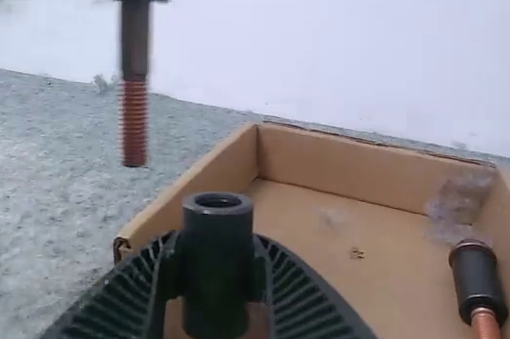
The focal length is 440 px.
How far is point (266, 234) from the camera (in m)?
0.27
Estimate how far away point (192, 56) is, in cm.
44.6
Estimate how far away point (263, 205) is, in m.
0.30
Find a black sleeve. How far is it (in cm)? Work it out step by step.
Location: (216, 244)
Edges: (180, 267), (254, 267)
Span in pixels = 254 − 180 = 74 px
Actual span ≈ 1.9 cm
Distance = focal length × actual span / span in pixels = 440 × 1.9 / 74 = 11.3 cm
